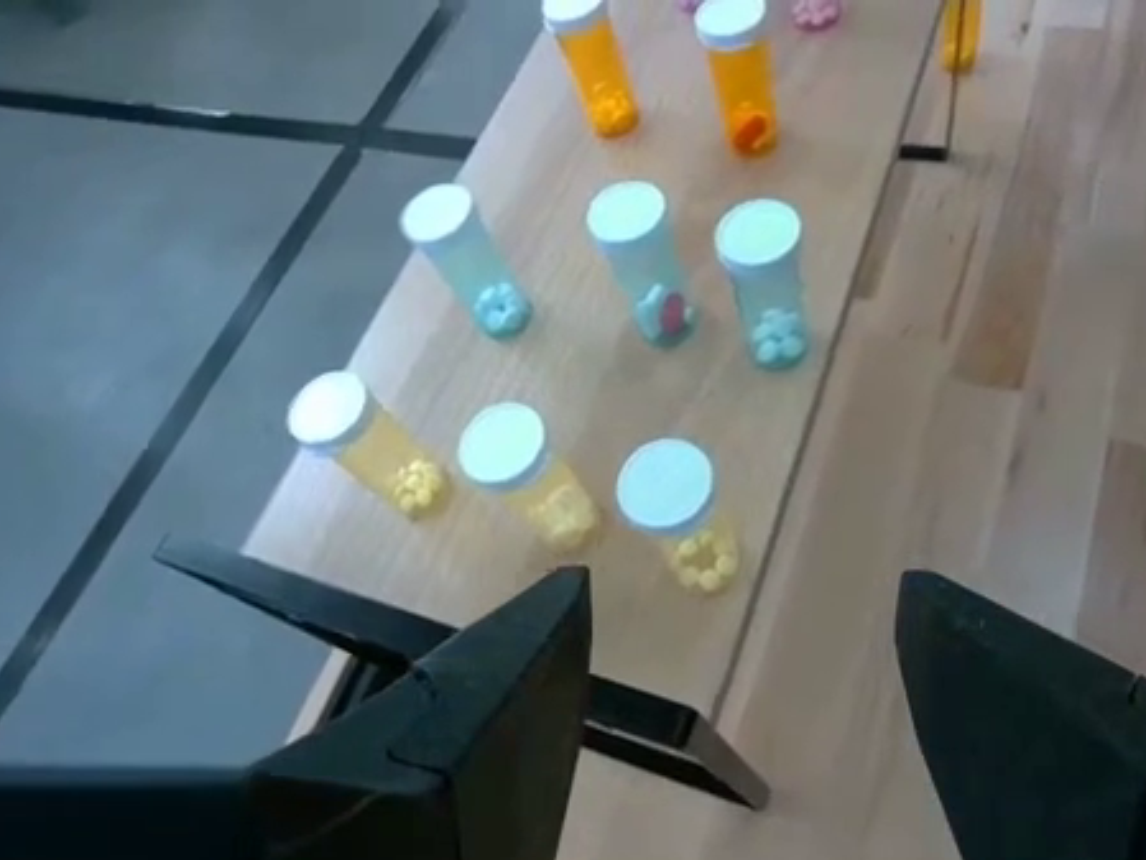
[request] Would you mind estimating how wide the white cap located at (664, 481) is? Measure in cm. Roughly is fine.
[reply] 3
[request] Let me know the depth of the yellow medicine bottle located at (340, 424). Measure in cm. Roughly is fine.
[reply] 26
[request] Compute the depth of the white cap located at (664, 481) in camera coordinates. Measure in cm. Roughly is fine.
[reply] 22
